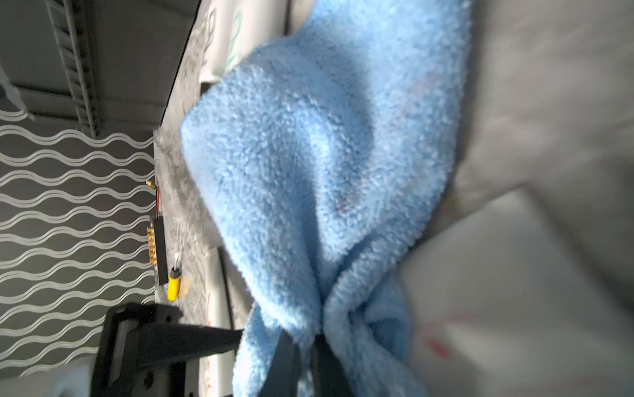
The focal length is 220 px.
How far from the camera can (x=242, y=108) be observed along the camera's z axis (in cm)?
8.2

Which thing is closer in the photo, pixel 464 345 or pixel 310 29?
pixel 464 345

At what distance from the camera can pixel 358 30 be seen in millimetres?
80

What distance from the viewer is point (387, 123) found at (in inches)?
2.91

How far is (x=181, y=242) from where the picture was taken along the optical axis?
15.07 inches

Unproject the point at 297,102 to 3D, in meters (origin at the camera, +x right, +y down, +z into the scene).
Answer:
(-0.004, -0.031, 0.079)

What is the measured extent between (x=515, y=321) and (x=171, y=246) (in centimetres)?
52.3

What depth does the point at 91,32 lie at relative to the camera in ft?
0.76

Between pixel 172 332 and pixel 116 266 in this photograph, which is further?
pixel 116 266

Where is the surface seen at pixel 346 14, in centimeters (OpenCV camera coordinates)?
(1.4, -6.3, 8.3)

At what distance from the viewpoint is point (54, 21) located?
0.704ft

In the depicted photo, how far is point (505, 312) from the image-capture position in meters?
0.06

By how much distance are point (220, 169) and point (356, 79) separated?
5.9 cm

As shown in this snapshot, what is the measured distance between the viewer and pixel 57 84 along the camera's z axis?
11.48 inches

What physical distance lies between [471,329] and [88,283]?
0.83 meters

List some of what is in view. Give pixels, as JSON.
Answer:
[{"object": "cloth", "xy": [308, 154]}]

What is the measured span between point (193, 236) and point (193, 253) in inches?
0.90

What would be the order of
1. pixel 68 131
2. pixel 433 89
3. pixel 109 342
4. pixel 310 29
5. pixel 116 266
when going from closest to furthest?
pixel 433 89 → pixel 310 29 → pixel 109 342 → pixel 68 131 → pixel 116 266
